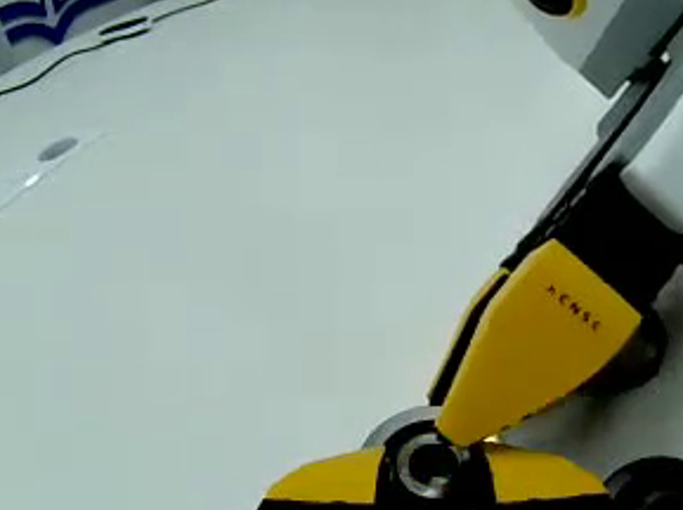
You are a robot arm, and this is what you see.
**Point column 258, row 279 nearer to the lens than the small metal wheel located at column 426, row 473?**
No

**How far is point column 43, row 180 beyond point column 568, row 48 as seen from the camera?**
By about 19.3 centimeters.

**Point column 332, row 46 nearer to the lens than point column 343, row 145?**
No

